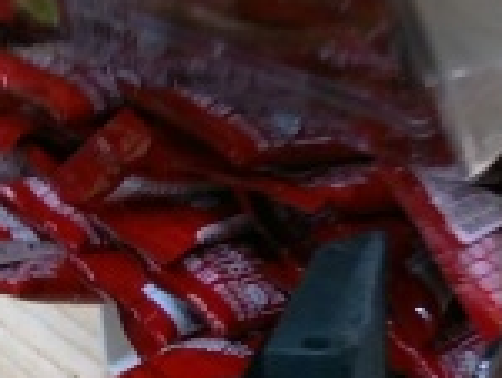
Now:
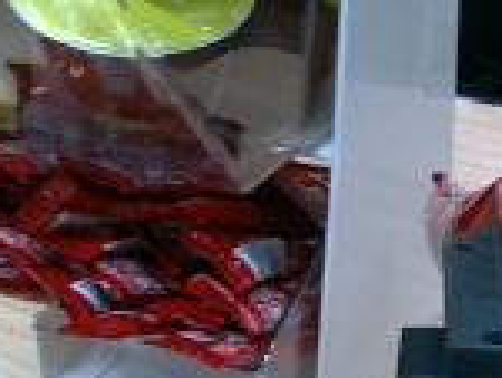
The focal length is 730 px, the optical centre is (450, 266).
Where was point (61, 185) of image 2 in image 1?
[128, 133]
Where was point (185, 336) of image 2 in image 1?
out of view
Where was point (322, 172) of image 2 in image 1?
out of view
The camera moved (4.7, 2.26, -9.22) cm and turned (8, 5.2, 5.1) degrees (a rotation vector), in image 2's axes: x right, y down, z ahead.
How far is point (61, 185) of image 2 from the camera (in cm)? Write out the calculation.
In image 1: (128, 133)
Lens distortion: small
With the camera's turn undone = (128, 133) rotated by (-8, -5.2, -5.1) degrees = (44, 266)
Shift in y = 266 - 185 = 81 px
Pixels from centre = 266 - 266 = 0 px
Depth = (focal length * move down - pixels from centre * move ahead) / shift = (730 * 2.26 - 0 * (-9.22)) / 81 = (1649.8 - 0) / 81 = 1649.8 / 81 = 20.4 cm
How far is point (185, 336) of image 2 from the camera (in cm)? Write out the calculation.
In image 1: out of view, so can't triangulate
Estimated depth ≈ 21.2 cm
